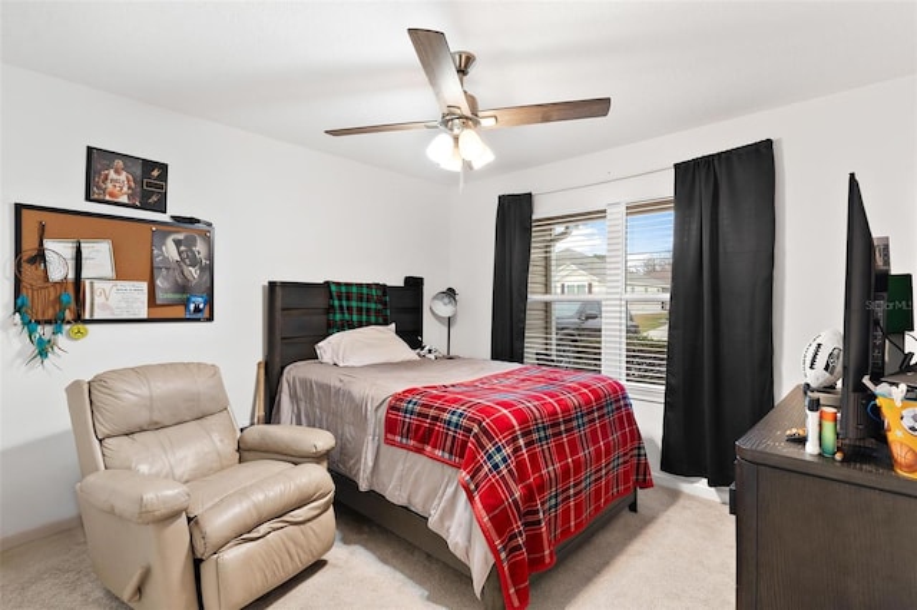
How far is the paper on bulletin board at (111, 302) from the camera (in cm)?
270.5
